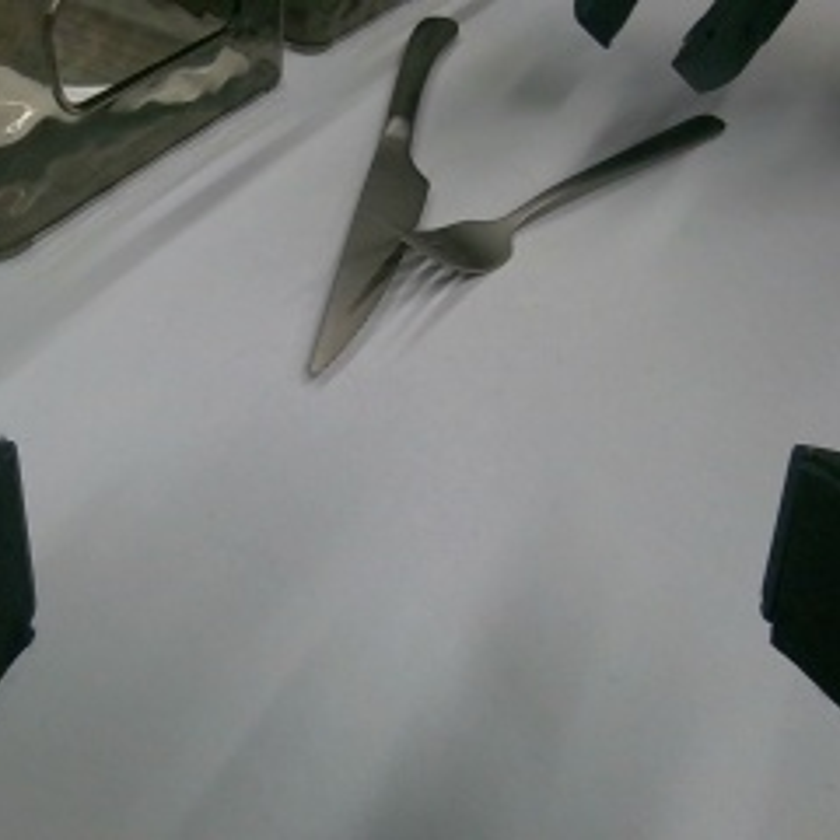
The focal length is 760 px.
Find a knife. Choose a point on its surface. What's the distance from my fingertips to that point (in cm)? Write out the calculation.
Where the fingertips would meet: pixel (393, 470), depth ≈ 11.4 cm
Knife: pixel (393, 194), depth ≈ 25.3 cm
Ahead = object depth - fingertip depth = 25.3 - 11.4 = 13.9 cm
Right of the fingertips ≈ 1.2 cm
Down from the fingertips ≈ -8.3 cm
Distance = √(ahead² + right² + down²) = √(13.9² + 1.2² + (-8.3)²) = 16.2 cm
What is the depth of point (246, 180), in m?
0.258
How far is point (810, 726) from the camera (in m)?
0.148
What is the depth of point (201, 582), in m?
0.159
